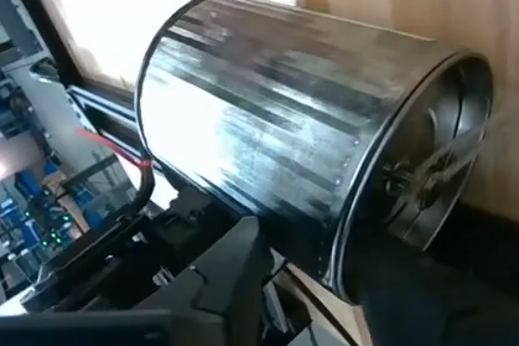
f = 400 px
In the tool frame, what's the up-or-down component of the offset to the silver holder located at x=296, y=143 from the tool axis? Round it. I'd say 3 cm up.
